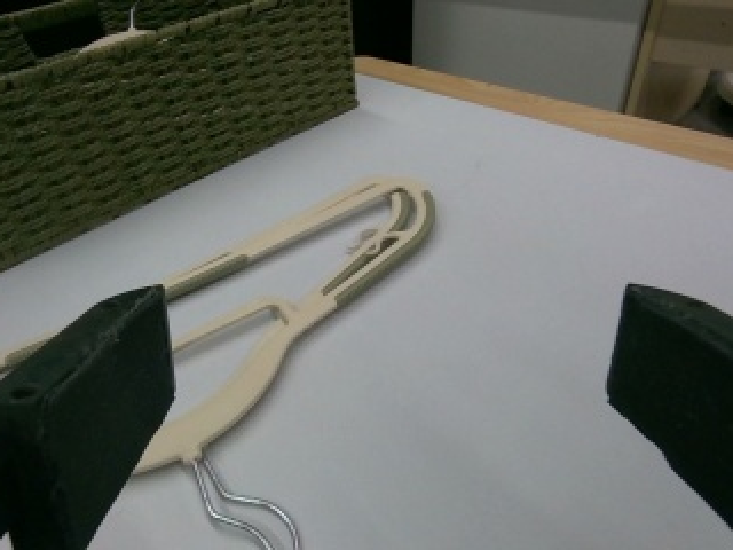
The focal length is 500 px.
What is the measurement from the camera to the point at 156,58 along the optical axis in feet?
1.180

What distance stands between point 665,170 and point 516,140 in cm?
11.2

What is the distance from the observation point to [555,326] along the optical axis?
0.865 feet

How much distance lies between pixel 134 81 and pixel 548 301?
320 millimetres

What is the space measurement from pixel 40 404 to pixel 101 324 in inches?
0.75

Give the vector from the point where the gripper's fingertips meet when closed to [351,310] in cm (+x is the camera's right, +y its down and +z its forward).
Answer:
(-1.3, 1.4, 17.3)

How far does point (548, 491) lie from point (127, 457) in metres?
0.174

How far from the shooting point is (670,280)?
0.281 metres

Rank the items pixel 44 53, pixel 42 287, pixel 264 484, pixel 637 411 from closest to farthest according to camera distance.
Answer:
1. pixel 637 411
2. pixel 264 484
3. pixel 42 287
4. pixel 44 53

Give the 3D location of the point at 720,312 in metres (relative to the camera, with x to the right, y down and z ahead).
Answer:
(0.057, 0.006, 0.082)

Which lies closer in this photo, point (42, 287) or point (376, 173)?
point (42, 287)

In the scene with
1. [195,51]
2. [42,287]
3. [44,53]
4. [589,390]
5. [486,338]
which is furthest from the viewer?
[44,53]

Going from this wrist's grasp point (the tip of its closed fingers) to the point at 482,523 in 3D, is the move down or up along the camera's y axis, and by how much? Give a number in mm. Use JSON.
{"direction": "down", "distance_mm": 88}

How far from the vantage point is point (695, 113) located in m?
1.707

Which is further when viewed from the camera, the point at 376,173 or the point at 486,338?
the point at 376,173

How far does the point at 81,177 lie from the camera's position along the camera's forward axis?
356 millimetres

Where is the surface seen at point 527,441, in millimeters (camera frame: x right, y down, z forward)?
(69, 71, 216)

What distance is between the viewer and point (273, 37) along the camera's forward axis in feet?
1.364

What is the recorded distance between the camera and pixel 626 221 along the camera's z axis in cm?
32.5

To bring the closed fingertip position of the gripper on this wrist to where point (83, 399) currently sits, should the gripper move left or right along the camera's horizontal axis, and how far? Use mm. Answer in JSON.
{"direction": "left", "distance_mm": 42}

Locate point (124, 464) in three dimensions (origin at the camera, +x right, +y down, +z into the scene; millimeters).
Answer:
(-37, 29, 74)

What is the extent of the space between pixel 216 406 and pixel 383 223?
170 mm

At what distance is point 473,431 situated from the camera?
22.1 centimetres

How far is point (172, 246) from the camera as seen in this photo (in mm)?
352

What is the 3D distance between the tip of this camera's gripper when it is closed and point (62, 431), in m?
0.068

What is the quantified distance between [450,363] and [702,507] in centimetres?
11.2

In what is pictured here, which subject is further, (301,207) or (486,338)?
(301,207)
